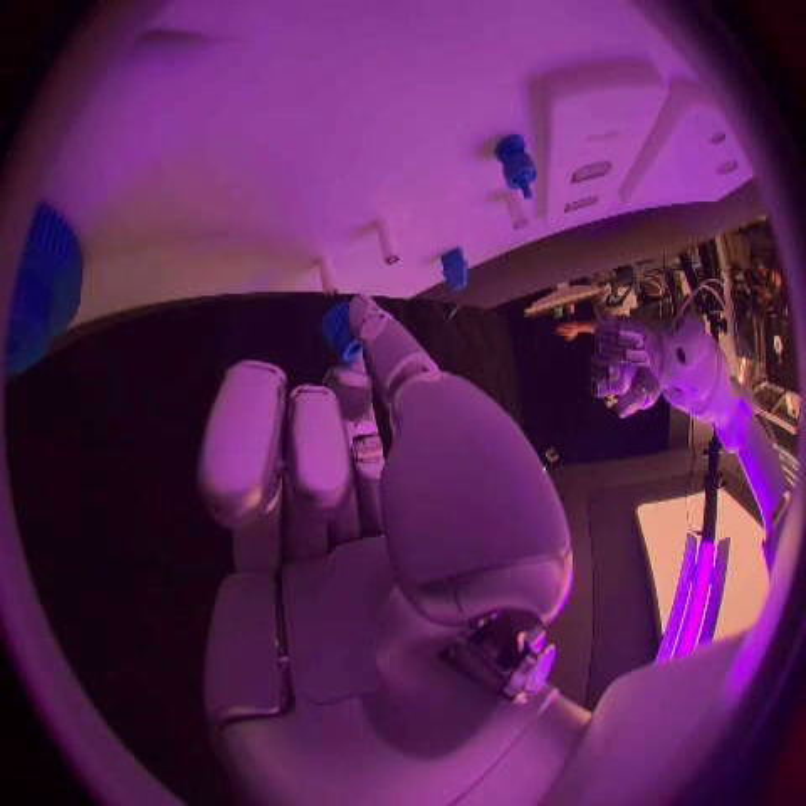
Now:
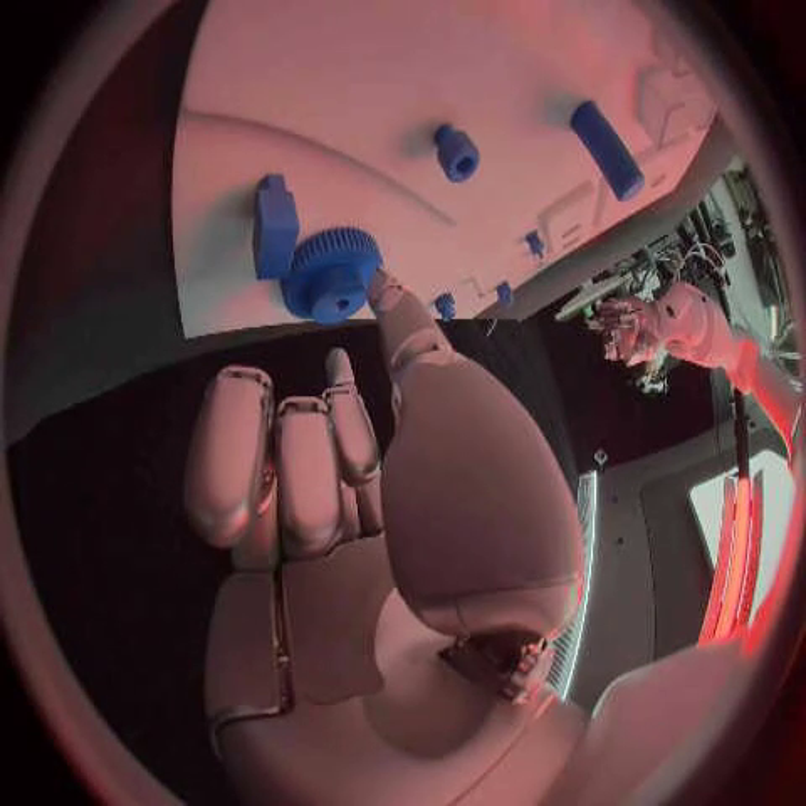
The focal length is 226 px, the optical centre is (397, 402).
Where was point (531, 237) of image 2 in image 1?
[504, 150]
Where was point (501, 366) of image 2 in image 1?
[459, 353]
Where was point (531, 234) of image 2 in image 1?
[505, 143]
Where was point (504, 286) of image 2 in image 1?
[456, 254]
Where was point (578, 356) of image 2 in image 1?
[542, 354]
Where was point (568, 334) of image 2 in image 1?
[534, 331]
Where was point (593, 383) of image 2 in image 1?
[554, 384]
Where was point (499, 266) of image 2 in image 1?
[435, 211]
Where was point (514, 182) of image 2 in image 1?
out of view
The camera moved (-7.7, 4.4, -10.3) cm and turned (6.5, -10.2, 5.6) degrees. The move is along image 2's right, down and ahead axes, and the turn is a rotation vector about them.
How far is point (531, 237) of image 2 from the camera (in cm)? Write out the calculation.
In image 1: (504, 150)
Lens distortion: too large to triangulate
Estimated depth ≈ 16.7 cm
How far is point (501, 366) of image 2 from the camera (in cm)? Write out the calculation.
In image 1: (459, 353)
Lens distortion: too large to triangulate
Estimated depth ≈ 119.7 cm
